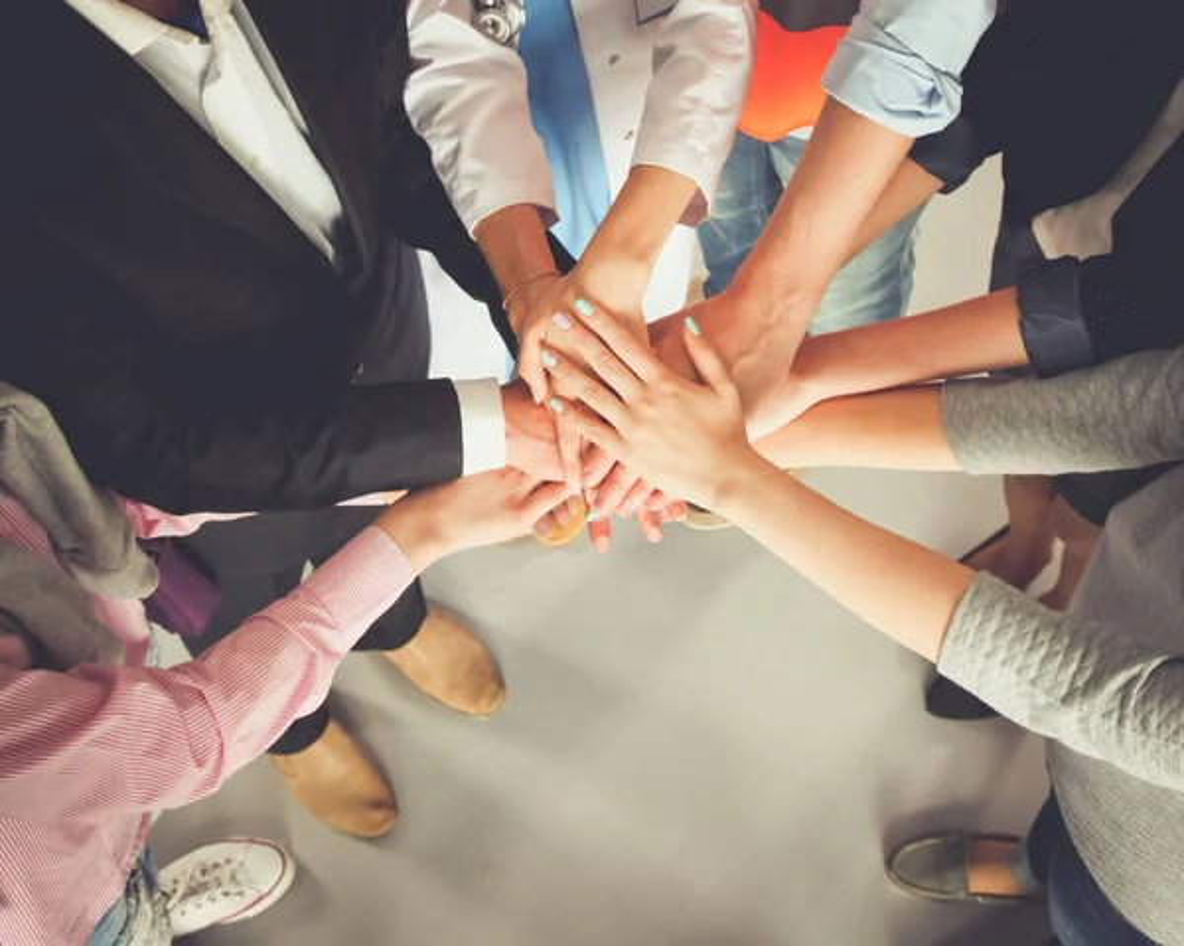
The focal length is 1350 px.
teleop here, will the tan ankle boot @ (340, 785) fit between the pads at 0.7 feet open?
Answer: Yes
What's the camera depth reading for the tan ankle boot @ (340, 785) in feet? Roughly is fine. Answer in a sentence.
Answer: The distance between the lens and the tan ankle boot @ (340, 785) is 6 feet.
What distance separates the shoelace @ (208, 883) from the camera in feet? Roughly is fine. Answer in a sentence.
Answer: The shoelace @ (208, 883) appears at a camera distance of 6 feet.
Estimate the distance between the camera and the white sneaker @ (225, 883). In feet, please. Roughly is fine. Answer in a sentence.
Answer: The camera sees the white sneaker @ (225, 883) at a depth of 6 feet.
